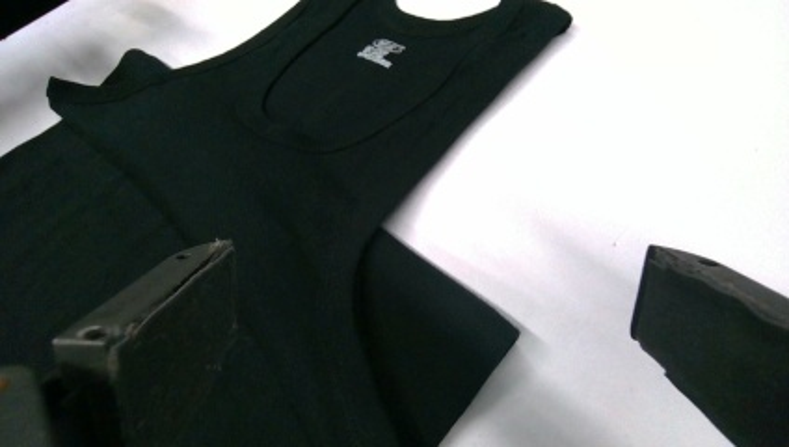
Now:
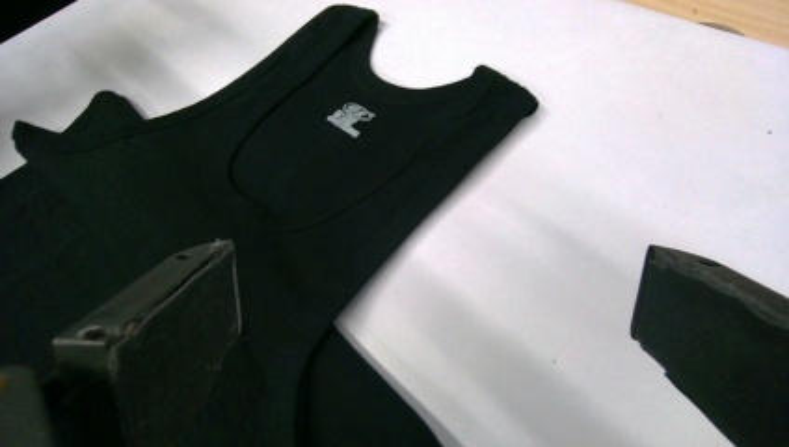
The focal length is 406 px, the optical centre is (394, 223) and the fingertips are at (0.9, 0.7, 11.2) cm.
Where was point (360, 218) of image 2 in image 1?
[400, 134]
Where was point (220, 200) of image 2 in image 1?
[256, 130]
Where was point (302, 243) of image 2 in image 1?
[343, 159]
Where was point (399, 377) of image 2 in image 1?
[450, 269]
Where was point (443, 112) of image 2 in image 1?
[476, 37]
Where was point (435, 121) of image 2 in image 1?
[468, 45]
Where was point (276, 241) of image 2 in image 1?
[317, 160]
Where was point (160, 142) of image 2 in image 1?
[192, 86]
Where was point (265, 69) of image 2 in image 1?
[291, 18]
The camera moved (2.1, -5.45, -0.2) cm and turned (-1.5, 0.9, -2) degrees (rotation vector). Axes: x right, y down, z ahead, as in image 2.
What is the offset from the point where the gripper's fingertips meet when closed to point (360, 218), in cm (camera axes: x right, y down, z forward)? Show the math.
Same point in image 1: (400, 134)
Lens distortion: small
With the camera's turn undone = (400, 134) rotated by (1.5, -0.9, 2) degrees = (397, 123)
Disparity in y = 123 − 218 = -95 px
Pixels from centre = 123 − 223 = -100 px
Depth = (focal length × move down − pixels from centre × move ahead) ÷ disparity = (406 × (-5.45) − (-100) × (-0.2)) ÷ (-95) = (-2212.7 − 20) ÷ (-95) = -2232.7 ÷ (-95) = 23.5 cm
Right of the camera = (x − centre x) × depth ÷ focal length = (360 − 394) × 23.5 ÷ 406 = -2.0 cm
Down from the camera = (y − centre y) × depth ÷ focal length = (218 − 223) × 23.5 ÷ 406 = -0.3 cm
Offset = (right, down, depth) − fingertips = (-2.0, -0.3, 23.5) − (0.9, 0.7, 11.2) = (-2.9, -1.0, 12.3) cm
Between the fingers? no
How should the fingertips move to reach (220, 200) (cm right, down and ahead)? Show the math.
Same point in image 1: (256, 130)
Lens distortion: small
With the camera's turn undone = (256, 130) rotated by (1.5, -0.9, 2) degrees = (251, 113)
Disparity in y = 113 − 200 = -87 px
Pixels from centre = 113 − 223 = -110 px
Depth = (focal length × move down − pixels from centre × move ahead) ÷ disparity = (406 × (-5.45) − (-110) × (-0.2)) ÷ (-87) = (-2212.7 − 22) ÷ (-87) = -2234.7 ÷ (-87) = 25.7 cm
Right of the camera = (x − centre x) × depth ÷ focal length = (220 − 394) × 25.7 ÷ 406 = -11.0 cm
Down from the camera = (y − centre y) × depth ÷ focal length = (200 − 223) × 25.7 ÷ 406 = -1.5 cm
Offset = (right, down, depth) − fingertips = (-11.0, -1.5, 25.7) − (0.9, 0.7, 11.2) = (-11.9, -2.2, 14.5) cm
Between the fingers? no
